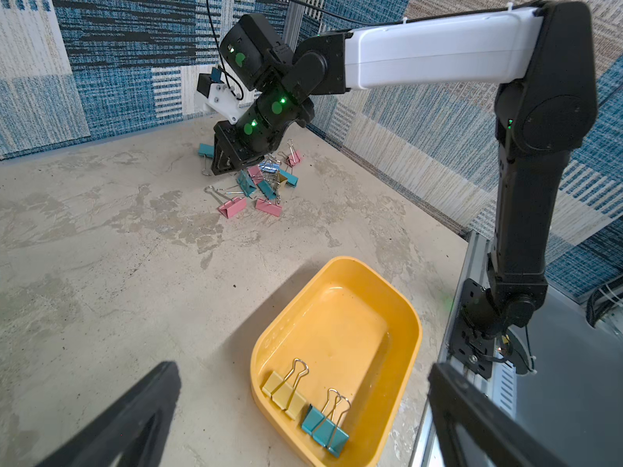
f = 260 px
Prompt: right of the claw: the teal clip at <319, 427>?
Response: Yes

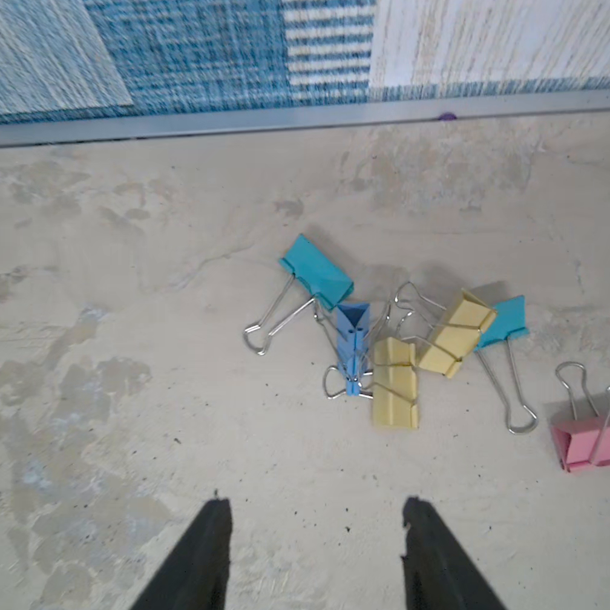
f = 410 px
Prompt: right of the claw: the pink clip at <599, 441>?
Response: Yes

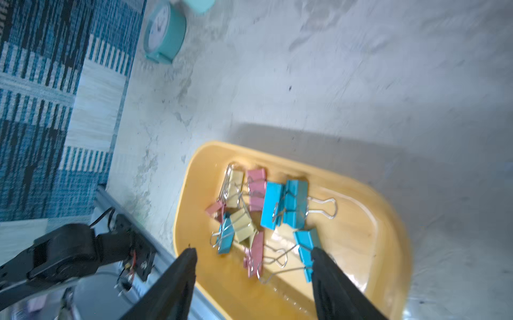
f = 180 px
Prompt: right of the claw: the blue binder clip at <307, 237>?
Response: Yes

